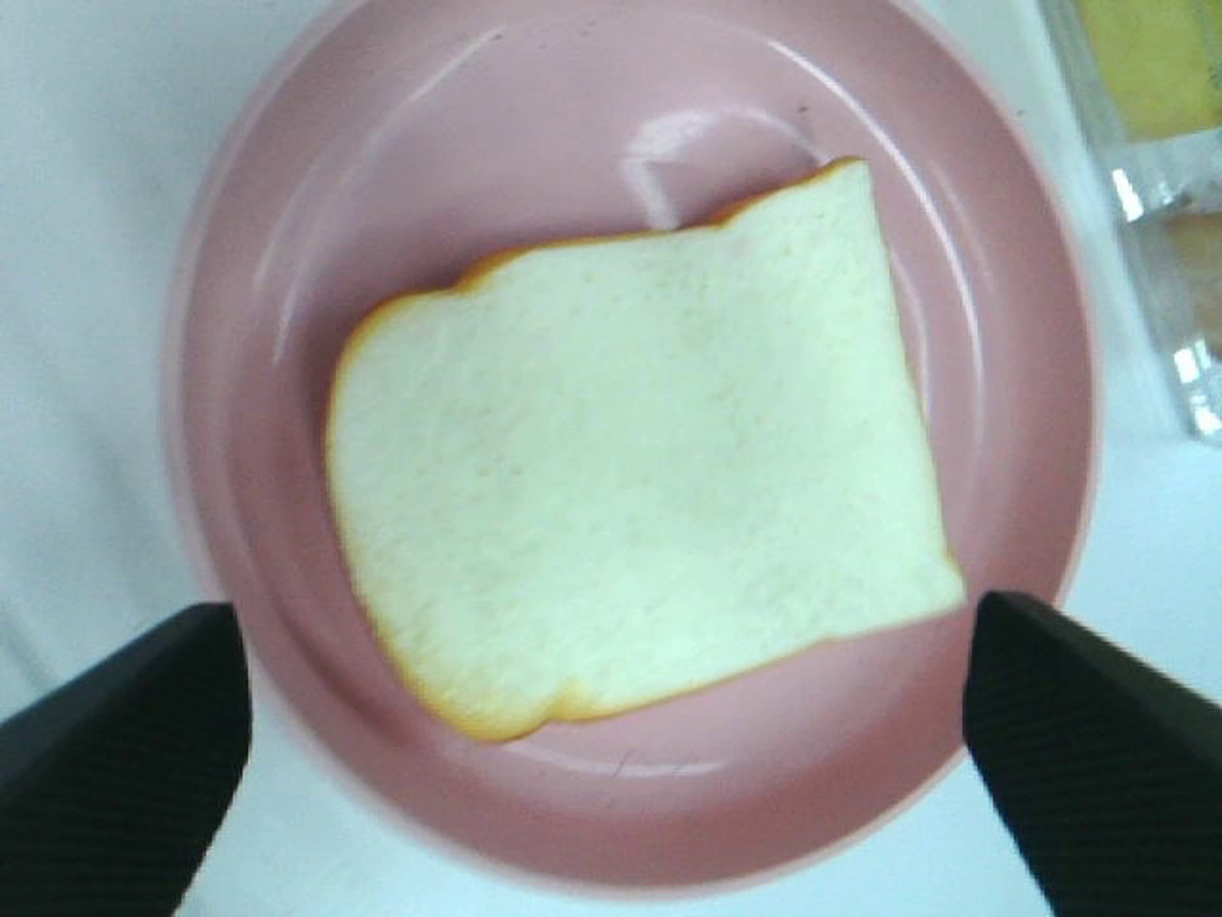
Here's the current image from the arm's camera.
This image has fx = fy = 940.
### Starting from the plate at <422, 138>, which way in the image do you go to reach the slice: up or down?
Down

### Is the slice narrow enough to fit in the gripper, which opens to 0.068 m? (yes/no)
No

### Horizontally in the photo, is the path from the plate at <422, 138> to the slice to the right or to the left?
Right

